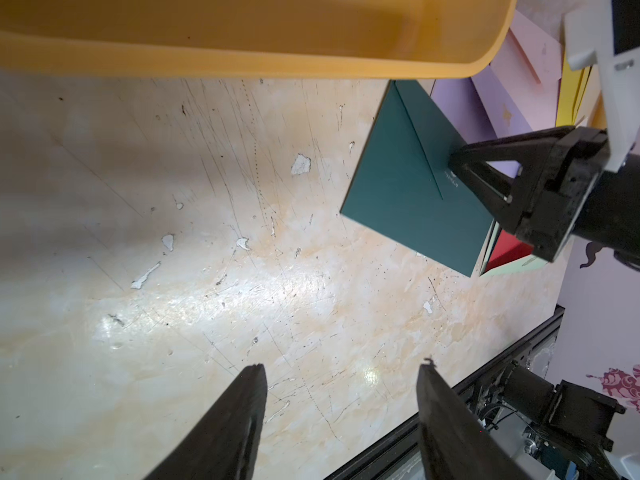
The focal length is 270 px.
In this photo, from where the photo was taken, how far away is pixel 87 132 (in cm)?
11.1

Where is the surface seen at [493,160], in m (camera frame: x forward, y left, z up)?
(0.203, -0.137, 0.059)

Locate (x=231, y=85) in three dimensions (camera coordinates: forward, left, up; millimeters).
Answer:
(133, 43, 72)

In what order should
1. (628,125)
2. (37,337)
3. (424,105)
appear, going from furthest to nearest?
(424,105), (628,125), (37,337)

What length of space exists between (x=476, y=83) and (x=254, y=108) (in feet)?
0.706

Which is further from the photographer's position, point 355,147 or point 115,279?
point 355,147

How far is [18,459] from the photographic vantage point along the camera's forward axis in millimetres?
128

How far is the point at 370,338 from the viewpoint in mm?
242

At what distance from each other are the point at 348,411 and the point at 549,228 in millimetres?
214

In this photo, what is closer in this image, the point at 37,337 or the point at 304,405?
the point at 37,337

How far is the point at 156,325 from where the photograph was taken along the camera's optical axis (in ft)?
0.470

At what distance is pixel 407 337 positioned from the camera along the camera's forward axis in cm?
27.4

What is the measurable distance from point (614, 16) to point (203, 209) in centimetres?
23.8

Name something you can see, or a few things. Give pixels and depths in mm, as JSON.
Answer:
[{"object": "table", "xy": [155, 249], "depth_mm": 134}]

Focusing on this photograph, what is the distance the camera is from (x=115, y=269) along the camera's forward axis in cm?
12.8

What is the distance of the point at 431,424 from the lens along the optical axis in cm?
8.0

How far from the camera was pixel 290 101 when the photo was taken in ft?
0.493
